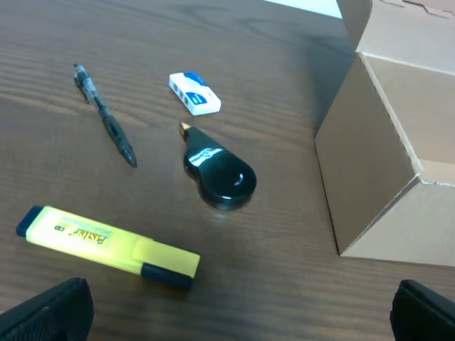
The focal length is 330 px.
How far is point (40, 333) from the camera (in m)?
0.076
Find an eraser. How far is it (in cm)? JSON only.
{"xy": [202, 102], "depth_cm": 31.3}
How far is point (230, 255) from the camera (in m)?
0.237
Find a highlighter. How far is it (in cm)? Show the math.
Position in the image: (53, 228)
Edge pixels: (22, 219), (195, 272)
Apparent size = √((195 − 22)² + (272 − 219)²) = 181 px
Actual size ≈ 11.5 cm
Depth = focal length × actual size ÷ apparent size = 330 × 11.5 ÷ 181 = 21.0 cm
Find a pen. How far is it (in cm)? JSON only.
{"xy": [81, 77], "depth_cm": 30.8}
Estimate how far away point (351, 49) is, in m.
0.494
